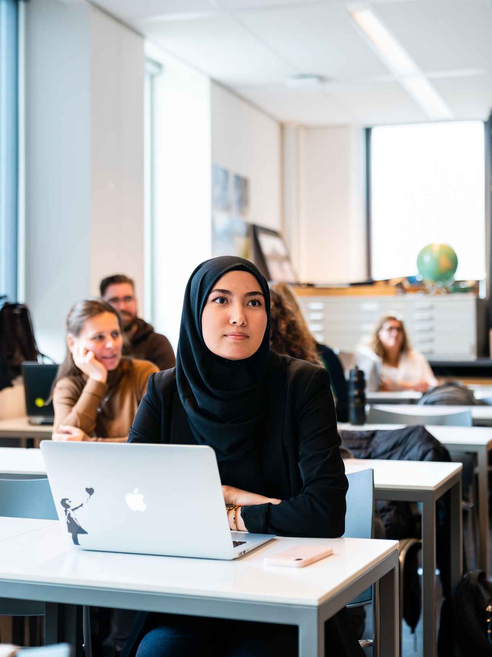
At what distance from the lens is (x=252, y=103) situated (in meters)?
8.40

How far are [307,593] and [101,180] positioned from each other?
4.86 meters

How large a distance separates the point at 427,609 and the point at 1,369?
3.00m

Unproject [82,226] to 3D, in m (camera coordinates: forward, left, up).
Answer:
(5.73, 1.08, 0.67)

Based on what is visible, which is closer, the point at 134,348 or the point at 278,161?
the point at 134,348

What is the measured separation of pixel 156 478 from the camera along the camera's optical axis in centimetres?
149

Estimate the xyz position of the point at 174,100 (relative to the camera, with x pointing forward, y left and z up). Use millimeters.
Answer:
(7512, 619, 1964)

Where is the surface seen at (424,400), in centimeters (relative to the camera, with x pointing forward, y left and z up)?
(476, -98, -39)

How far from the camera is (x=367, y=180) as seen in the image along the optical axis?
9.40m

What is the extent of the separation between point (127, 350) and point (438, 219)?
18.1ft

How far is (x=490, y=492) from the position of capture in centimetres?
525

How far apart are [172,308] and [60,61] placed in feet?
7.97

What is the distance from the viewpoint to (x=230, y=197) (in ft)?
25.9

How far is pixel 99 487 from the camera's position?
154 centimetres

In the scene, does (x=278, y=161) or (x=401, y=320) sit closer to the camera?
(x=401, y=320)

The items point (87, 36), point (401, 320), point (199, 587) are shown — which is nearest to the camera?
point (199, 587)

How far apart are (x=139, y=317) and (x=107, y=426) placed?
4.61 ft

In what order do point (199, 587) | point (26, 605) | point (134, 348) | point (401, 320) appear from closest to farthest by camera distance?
point (199, 587), point (26, 605), point (134, 348), point (401, 320)

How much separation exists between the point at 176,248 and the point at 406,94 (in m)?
2.59

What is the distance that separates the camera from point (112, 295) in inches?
184

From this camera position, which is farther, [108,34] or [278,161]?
[278,161]

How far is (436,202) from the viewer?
9023 millimetres

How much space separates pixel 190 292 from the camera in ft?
6.32
